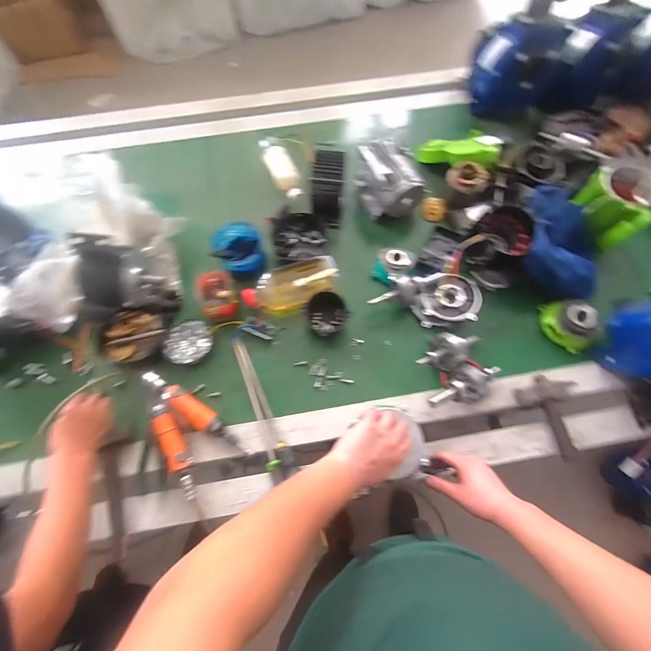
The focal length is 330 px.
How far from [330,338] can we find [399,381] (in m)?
0.18

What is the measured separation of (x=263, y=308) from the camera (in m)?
0.78

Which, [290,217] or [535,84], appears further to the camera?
[535,84]

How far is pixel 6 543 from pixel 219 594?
0.68 meters

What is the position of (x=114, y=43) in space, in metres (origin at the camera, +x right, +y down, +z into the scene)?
(-1.301, -1.738, 2.058)

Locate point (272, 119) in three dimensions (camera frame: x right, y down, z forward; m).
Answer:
(-0.188, -0.731, 1.185)

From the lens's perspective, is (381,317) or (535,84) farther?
(535,84)

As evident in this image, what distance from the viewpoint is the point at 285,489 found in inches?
15.18

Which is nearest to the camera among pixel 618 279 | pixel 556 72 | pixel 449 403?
pixel 449 403

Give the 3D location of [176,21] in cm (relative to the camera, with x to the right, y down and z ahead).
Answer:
(-94.2, -191.6, 210.7)

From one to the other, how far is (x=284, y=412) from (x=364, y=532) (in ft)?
2.58

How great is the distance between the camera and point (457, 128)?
3.573 feet

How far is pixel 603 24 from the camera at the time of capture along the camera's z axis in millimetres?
868

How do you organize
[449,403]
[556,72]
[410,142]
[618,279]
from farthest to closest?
[410,142], [556,72], [618,279], [449,403]

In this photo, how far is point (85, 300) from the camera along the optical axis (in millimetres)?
675

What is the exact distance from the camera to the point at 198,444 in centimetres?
67.3

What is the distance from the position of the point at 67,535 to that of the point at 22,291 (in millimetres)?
484

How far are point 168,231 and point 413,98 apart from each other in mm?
908

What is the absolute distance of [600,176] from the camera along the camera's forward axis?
29.25 inches

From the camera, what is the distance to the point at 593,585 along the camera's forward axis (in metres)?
0.38

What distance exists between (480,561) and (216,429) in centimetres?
49.9

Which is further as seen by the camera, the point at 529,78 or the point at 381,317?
the point at 529,78

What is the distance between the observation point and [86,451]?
0.57m
